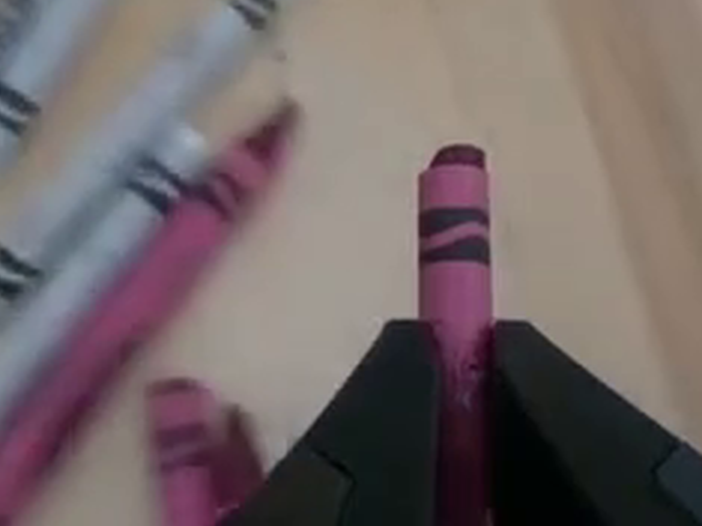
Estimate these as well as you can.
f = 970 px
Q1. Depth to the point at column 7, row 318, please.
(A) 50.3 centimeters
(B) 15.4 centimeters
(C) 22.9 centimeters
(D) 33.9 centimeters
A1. (B) 15.4 centimeters

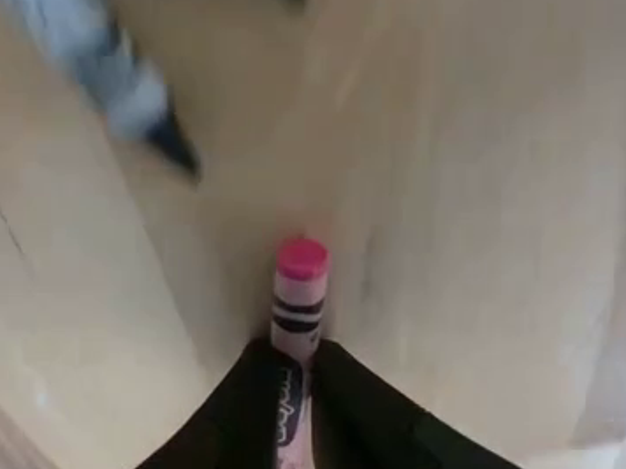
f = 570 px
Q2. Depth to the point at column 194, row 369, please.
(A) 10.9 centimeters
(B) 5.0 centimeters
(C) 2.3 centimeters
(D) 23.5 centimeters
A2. (A) 10.9 centimeters

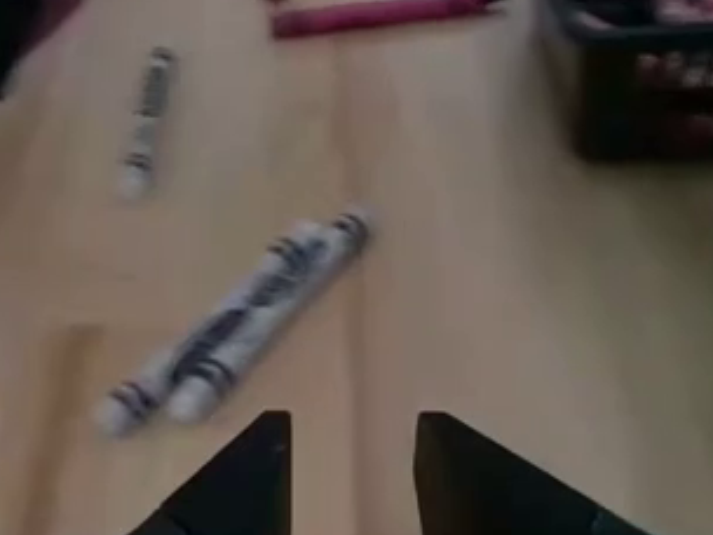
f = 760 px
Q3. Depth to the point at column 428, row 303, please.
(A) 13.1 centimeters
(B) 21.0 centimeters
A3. (B) 21.0 centimeters

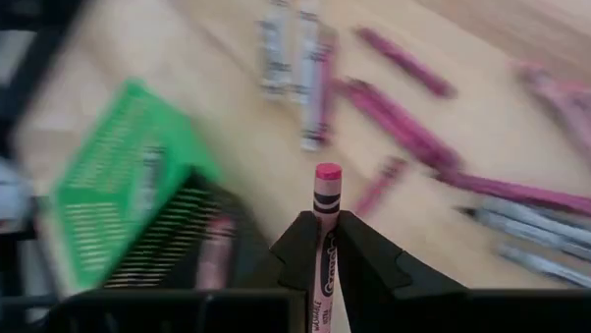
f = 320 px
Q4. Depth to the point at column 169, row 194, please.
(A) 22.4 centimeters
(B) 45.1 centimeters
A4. (A) 22.4 centimeters

